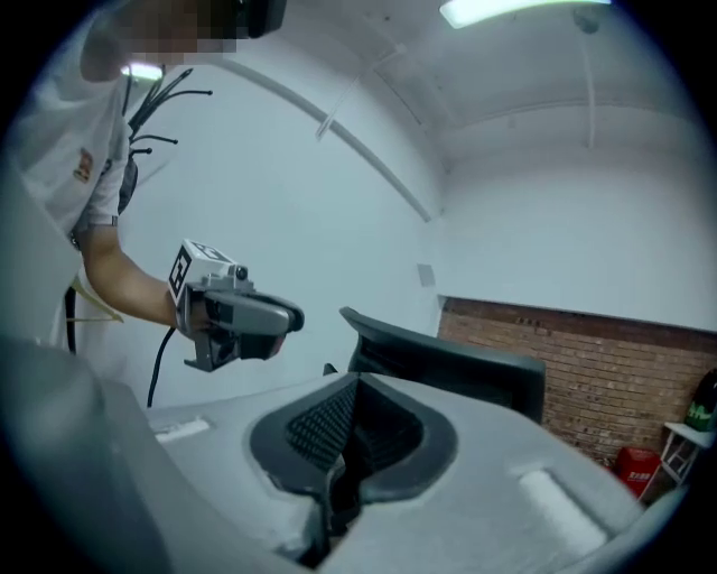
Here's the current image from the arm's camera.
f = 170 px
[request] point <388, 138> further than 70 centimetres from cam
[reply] Yes.
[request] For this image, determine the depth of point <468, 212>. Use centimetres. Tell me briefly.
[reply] From the lens, point <468, 212> is about 158 centimetres away.
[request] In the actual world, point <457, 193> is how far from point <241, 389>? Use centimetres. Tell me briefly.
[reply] distance from point <457, 193> to point <241, 389> is roughly 268 centimetres
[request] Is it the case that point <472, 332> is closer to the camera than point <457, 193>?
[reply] Yes.
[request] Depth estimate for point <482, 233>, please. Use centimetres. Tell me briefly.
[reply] The z-distance from the camera to point <482, 233> is 144 centimetres.
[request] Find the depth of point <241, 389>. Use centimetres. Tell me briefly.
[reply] The estimated depth of point <241, 389> from the camera is 72 centimetres.
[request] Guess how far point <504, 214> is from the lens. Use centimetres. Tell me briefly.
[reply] The distance between the lens and point <504, 214> is 129 centimetres.
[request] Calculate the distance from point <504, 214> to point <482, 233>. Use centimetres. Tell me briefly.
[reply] Between point <504, 214> and point <482, 233>, the distance is 31 centimetres.
